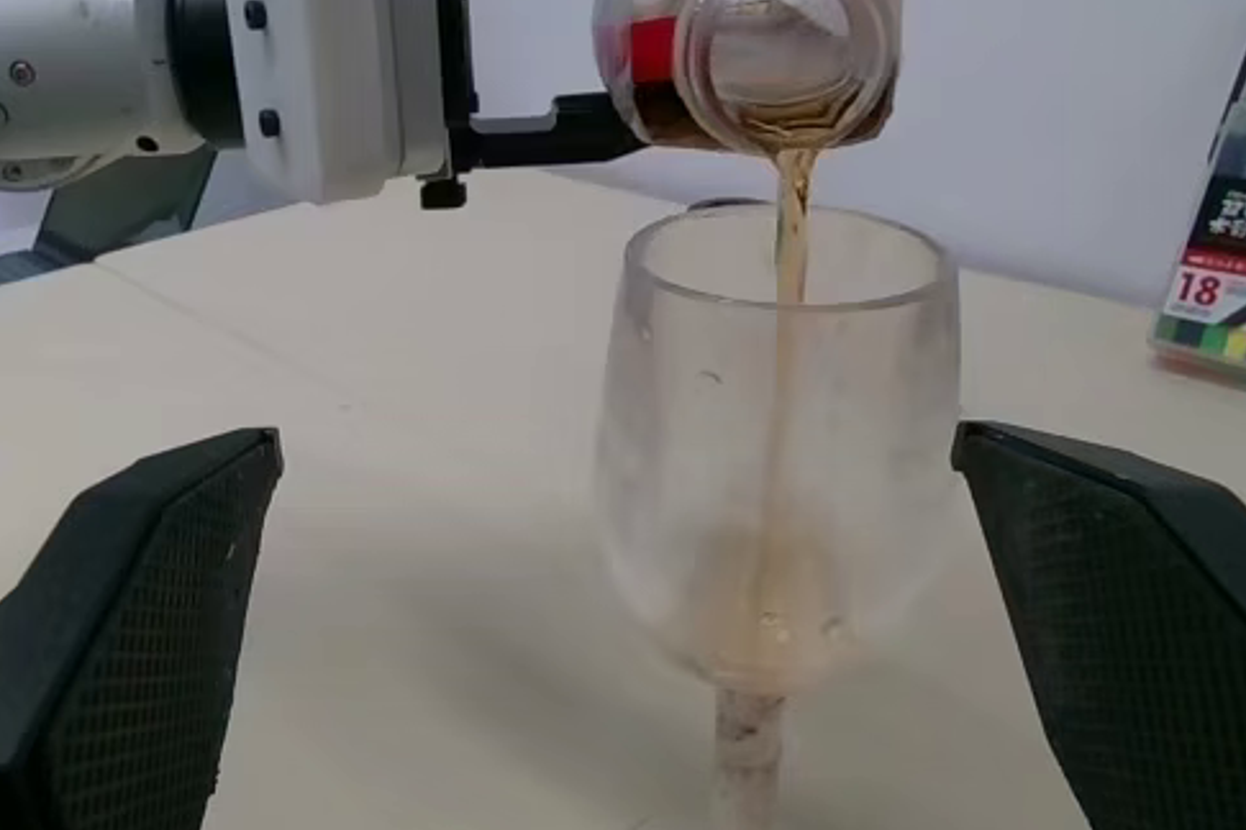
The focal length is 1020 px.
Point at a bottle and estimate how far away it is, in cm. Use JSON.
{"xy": [749, 42], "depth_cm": 17.8}
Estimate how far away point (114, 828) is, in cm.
6.3
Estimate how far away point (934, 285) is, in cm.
17.8
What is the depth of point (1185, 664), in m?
0.068
